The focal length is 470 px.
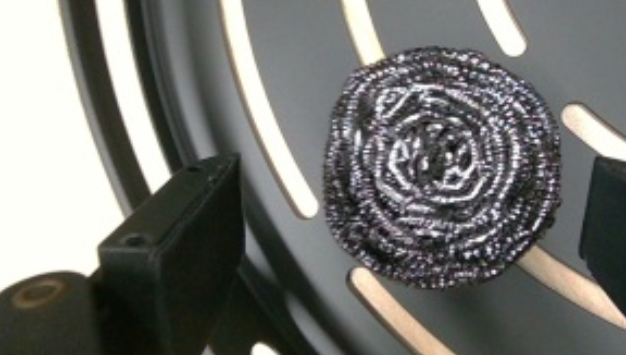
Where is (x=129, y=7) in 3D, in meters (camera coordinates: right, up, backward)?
(-0.060, 0.056, -0.159)

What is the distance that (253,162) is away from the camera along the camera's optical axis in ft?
0.514

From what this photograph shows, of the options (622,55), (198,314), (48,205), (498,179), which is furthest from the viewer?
(48,205)

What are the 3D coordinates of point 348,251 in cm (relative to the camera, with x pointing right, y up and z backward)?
(0.9, -1.8, -11.8)

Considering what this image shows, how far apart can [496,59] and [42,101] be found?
0.519ft

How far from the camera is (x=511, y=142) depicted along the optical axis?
4.02 inches

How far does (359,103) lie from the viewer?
0.369ft

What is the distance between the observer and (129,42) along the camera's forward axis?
0.168 meters

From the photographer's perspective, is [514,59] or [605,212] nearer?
[605,212]

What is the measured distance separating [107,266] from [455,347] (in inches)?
4.28

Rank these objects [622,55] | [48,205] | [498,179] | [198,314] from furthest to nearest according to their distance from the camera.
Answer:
[48,205], [622,55], [498,179], [198,314]

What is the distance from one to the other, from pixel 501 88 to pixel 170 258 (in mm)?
78

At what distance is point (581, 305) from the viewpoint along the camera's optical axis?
0.131 meters

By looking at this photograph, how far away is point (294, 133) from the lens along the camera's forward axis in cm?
15.3

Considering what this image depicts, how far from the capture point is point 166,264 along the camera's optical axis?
6.9cm

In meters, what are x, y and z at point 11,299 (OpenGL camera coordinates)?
(-0.039, -0.016, -0.067)

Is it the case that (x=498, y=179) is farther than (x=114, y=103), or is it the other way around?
(x=114, y=103)

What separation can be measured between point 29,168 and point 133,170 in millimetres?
89

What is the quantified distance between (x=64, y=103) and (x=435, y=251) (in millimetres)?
142

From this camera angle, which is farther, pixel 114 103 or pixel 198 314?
pixel 114 103

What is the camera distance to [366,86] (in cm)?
11.2

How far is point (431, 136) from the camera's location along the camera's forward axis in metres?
0.106
